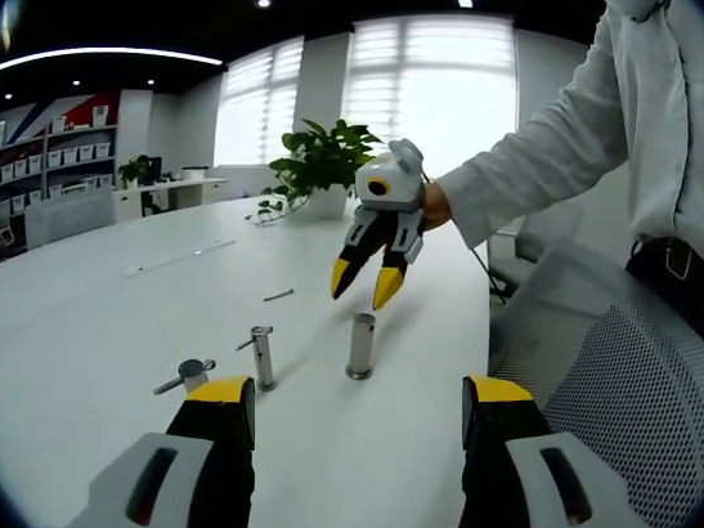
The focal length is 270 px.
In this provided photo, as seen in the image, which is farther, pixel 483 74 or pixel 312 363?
pixel 483 74

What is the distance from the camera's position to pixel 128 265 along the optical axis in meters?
0.420

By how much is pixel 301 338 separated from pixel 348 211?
86.2 cm

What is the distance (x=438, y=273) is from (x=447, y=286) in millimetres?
63

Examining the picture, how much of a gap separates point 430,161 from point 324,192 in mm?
1740

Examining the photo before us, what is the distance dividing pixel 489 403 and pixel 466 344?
24.6cm

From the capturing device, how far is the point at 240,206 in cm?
110.0

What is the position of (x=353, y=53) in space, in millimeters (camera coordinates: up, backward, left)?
(2257, -2275, -7)

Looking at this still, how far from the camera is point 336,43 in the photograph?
89.80 inches

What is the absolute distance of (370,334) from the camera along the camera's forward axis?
0.230 metres

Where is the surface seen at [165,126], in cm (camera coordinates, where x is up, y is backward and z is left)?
(268.9, -391.7, 370.3)

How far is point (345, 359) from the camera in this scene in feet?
0.887

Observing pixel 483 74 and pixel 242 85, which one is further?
pixel 242 85

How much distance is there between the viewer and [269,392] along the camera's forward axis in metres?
0.216

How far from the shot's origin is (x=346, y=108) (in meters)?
2.486

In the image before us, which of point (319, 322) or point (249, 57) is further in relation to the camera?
point (249, 57)

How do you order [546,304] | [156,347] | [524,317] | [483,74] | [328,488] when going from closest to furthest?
[328,488] → [156,347] → [546,304] → [524,317] → [483,74]

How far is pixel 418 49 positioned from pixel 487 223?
2639mm

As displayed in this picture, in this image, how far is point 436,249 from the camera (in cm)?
70.4

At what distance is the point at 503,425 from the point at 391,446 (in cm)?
14.0

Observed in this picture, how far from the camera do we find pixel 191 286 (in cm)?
38.2

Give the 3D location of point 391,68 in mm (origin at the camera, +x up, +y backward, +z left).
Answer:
(1919, -2152, -388)

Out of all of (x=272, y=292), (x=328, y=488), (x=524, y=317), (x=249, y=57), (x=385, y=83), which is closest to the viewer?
(x=328, y=488)
